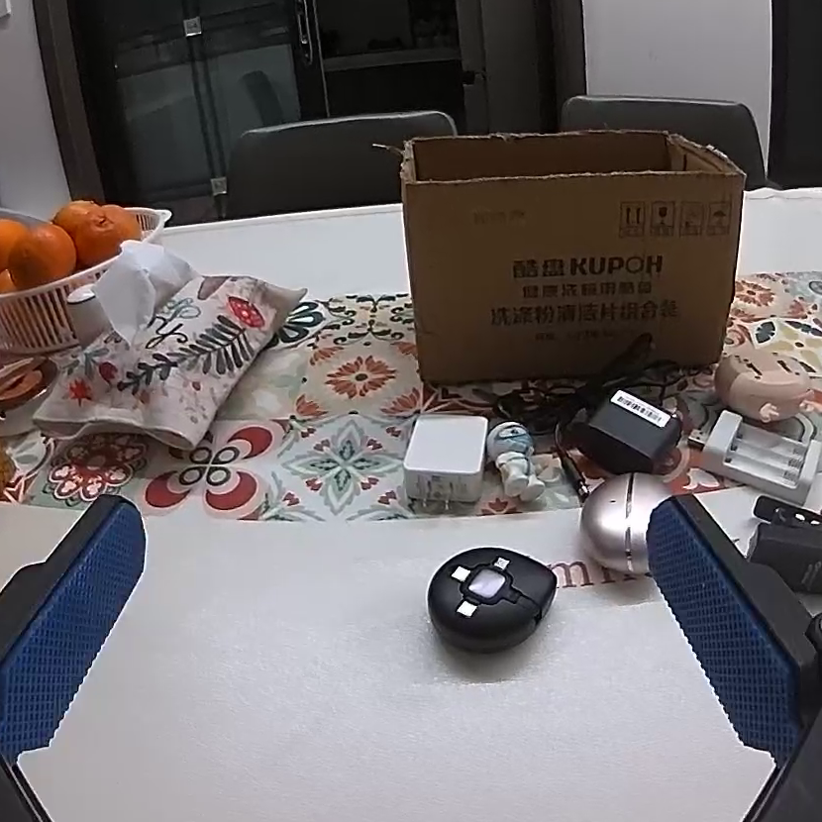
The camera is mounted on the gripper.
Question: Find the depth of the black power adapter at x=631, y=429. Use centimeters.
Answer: 32.9

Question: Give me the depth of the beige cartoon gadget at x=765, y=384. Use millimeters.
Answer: 334

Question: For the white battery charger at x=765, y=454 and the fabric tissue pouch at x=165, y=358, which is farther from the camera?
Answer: fabric tissue pouch

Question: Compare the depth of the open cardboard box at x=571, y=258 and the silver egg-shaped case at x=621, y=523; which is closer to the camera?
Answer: silver egg-shaped case

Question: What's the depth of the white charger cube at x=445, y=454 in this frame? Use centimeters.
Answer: 34.2

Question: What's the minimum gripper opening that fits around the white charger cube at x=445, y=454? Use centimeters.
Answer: 4.6

